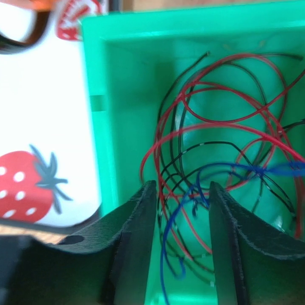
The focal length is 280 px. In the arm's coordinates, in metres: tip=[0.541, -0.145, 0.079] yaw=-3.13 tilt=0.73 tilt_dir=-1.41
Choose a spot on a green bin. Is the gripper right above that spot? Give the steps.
Green bin: at (100, 127)
Spot straight below the gripper: (191, 172)
Offset right in the image ≈ -0.033 m
Offset up in the image ≈ 0.034 m
Image right, in the arm's axes = (cos(yaw), sin(yaw)) = (cos(-3.13), sin(-3.13)) = (-1.000, -0.012)
Image up, in the arm's axes = (-sin(yaw), cos(yaw)) = (0.012, -1.000)
Move = offset right × image right + offset up × image up = -0.033 × (-1.000, -0.012) + 0.034 × (0.012, -1.000) = (0.033, -0.034) m
New position = tip + move = (0.541, -0.145) + (0.033, -0.034) = (0.574, -0.179) m
Length of the move = √(0.033² + (-0.034)²) = 0.047 m
Lined up (within 0.02 m)? 0.047 ≥ 0.02, so no
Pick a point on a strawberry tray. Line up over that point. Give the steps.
Strawberry tray: at (36, 127)
Spot straight below the gripper: (191, 172)
Offset right in the image ≈ -0.121 m
Offset up in the image ≈ 0.029 m
Image right, in the arm's axes = (cos(yaw), sin(yaw)) = (cos(-3.13), sin(-3.13)) = (-1.000, -0.012)
Image up, in the arm's axes = (-sin(yaw), cos(yaw)) = (0.012, -1.000)
Move = offset right × image right + offset up × image up = -0.121 × (-1.000, -0.012) + 0.029 × (0.012, -1.000) = (0.121, -0.028) m
New position = tip + move = (0.541, -0.145) + (0.121, -0.028) = (0.662, -0.173) m
Length of the move = √(0.121² + (-0.028)²) = 0.124 m
Already lined up (within 0.02 m)? 0.124 ≥ 0.02, so no
